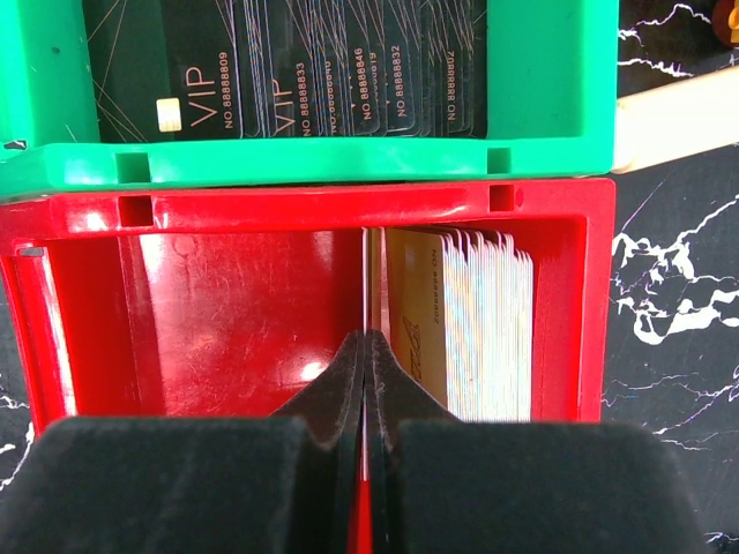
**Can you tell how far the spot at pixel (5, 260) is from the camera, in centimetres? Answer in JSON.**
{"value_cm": 13.7}

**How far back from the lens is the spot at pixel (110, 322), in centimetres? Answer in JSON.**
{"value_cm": 16.3}

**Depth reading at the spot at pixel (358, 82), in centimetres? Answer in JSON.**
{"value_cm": 16.3}

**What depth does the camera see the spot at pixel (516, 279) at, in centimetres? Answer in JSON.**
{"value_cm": 14.7}

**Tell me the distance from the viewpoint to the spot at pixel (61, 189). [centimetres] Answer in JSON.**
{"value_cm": 10.0}

